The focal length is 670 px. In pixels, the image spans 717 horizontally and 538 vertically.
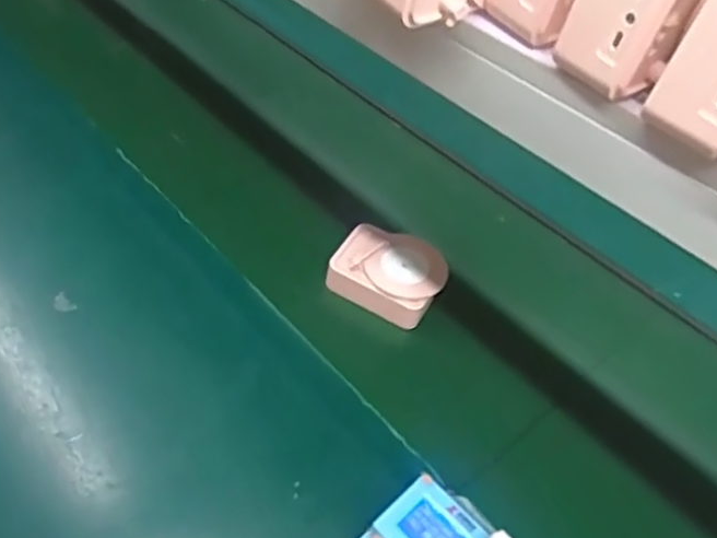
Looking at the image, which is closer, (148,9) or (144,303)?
(144,303)

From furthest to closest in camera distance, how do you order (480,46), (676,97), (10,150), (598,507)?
(10,150) > (598,507) > (480,46) > (676,97)

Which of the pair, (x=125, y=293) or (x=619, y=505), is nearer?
(x=619, y=505)

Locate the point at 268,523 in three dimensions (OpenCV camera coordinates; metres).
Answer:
(-0.096, 0.263, 0.693)

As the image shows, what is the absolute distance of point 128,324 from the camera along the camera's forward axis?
0.83 metres

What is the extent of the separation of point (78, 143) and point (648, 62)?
3.007 ft

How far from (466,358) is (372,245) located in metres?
0.18

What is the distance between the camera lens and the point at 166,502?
2.372 ft

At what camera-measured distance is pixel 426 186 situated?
1017 mm

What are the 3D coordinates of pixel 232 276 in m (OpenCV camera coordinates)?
(-0.165, 0.009, 0.848)

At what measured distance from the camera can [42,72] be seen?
111.5 cm

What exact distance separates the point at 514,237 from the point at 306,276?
0.29 meters

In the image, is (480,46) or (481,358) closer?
(480,46)

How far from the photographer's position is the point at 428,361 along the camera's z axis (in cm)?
84.1

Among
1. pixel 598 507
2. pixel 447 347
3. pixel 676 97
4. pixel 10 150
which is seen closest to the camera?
pixel 676 97

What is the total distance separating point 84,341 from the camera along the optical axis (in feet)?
2.69

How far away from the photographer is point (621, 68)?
0.37 m

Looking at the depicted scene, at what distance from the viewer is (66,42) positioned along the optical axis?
44.99 inches

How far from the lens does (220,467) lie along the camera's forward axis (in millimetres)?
737

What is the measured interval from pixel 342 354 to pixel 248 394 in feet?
0.46

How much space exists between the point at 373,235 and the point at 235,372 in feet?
0.81

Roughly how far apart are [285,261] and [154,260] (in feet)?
0.58

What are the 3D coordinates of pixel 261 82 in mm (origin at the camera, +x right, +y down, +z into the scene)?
(-210, -398, 1398)
